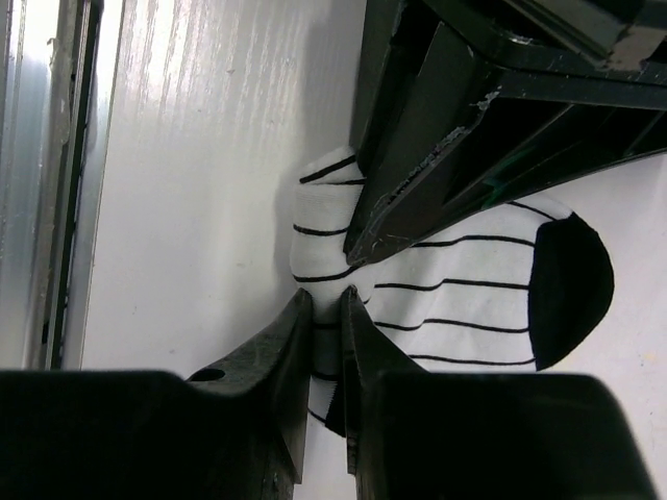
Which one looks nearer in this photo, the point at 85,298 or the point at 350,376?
the point at 350,376

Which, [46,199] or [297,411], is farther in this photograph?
[46,199]

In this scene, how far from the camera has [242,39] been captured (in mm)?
138

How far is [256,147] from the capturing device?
5.73 inches

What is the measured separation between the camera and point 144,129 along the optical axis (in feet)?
0.448

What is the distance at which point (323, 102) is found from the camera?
0.484ft

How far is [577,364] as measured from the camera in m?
0.198

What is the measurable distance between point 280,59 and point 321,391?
115mm

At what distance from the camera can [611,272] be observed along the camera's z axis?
7.13 inches

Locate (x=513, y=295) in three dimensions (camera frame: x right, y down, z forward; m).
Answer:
(0.068, 0.019, 0.161)

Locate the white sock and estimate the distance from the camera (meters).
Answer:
[459,281], 0.158 meters

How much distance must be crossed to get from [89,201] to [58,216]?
1.1cm

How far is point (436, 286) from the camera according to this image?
0.505ft

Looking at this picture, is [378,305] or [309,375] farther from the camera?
[378,305]

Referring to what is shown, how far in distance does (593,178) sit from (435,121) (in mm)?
131

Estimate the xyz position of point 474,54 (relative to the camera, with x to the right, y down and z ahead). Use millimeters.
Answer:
(23, -34, 72)

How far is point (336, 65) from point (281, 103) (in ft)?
0.079

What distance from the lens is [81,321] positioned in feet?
0.473
